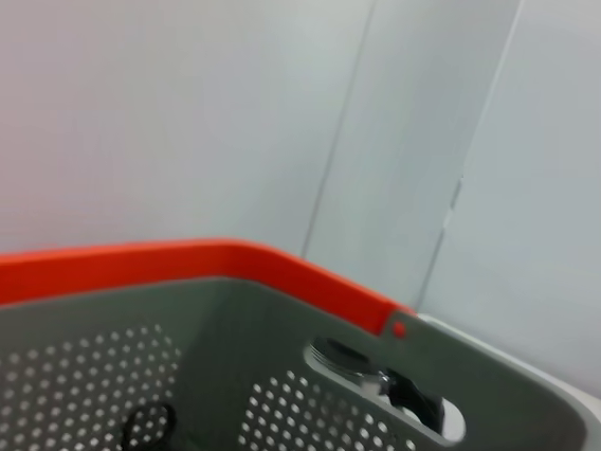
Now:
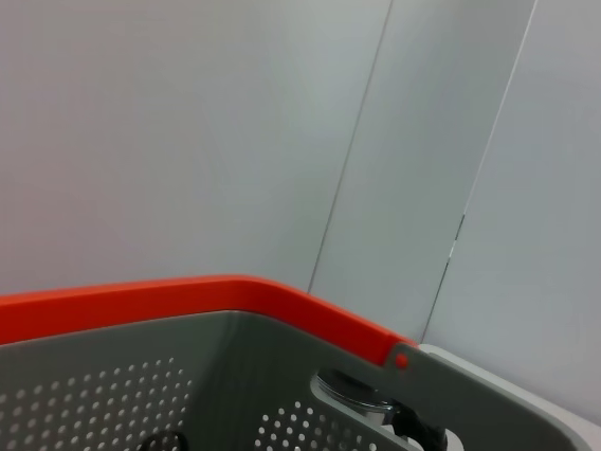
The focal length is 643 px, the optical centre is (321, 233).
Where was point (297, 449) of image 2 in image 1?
[291, 421]
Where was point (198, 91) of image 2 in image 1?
[184, 43]
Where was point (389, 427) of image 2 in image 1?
[385, 397]
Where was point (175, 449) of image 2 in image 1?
[162, 420]
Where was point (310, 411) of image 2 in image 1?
[304, 381]
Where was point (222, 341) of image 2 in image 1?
[212, 309]
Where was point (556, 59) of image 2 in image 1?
[558, 21]
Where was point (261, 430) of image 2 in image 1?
[253, 401]
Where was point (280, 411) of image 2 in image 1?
[273, 381]
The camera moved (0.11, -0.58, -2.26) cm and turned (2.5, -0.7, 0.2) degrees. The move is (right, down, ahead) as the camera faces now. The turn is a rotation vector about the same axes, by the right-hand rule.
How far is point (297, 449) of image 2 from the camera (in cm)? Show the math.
Match in image 1: (291, 421)
Lens distortion: small
With the camera's turn undone = (291, 421) rotated by (-2.5, 0.7, -0.2) degrees = (299, 452)
Disparity in y = 452 - 449 = 3 px, too small to triangulate
Depth by eye ≈ 45.4 cm
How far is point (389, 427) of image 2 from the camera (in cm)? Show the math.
Match in image 1: (385, 397)
Lens distortion: small
With the camera's turn undone = (385, 397) rotated by (-2.5, 0.7, -0.2) degrees = (394, 427)
Disparity in x = 394 - 389 = 5 px, too small to triangulate
Depth by eye ≈ 51.8 cm
